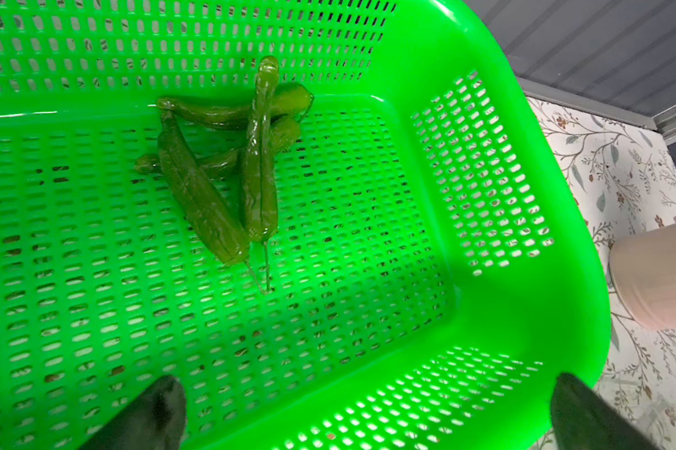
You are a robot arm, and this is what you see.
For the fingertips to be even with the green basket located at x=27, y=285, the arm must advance 8.0 centimetres.
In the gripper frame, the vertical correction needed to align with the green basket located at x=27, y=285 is 3.9 centimetres down.
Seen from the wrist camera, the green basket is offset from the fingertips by 16.3 centimetres to the left.
